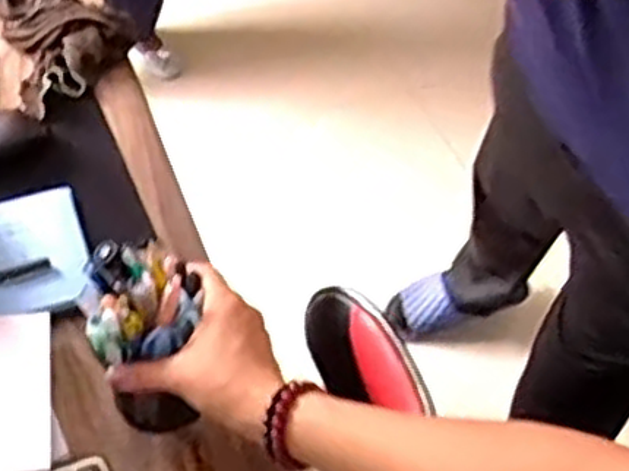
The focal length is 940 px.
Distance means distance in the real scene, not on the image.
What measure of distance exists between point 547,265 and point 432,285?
208 millimetres

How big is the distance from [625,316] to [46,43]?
703 mm

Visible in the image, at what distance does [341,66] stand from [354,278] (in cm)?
58.8

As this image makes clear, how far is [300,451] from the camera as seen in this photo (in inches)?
23.00

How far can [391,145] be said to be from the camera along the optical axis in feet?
6.19

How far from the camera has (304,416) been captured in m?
0.58

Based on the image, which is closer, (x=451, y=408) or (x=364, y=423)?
(x=364, y=423)

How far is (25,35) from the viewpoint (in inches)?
42.78

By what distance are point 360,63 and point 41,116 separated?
1341 mm

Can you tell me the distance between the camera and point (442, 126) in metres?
2.31

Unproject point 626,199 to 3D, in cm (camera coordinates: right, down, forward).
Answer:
(19.7, -2.4, 63.5)

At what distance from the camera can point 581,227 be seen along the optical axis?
108.0 cm

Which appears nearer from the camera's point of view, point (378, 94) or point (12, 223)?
point (12, 223)

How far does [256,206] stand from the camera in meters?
2.05

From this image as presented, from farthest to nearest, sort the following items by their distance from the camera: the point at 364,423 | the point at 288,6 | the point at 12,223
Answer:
the point at 288,6, the point at 12,223, the point at 364,423

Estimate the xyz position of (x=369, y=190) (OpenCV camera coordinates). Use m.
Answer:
(0.106, -0.092, 1.932)

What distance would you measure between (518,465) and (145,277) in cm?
31.2

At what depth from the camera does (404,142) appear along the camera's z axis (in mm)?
1895

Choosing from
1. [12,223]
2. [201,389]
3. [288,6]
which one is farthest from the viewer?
[288,6]

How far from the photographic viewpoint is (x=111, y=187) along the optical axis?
96.4cm

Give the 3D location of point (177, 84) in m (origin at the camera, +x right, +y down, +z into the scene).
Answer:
(-0.338, -0.374, 2.284)

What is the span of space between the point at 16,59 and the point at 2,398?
1.616 feet

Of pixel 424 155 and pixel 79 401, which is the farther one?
pixel 424 155
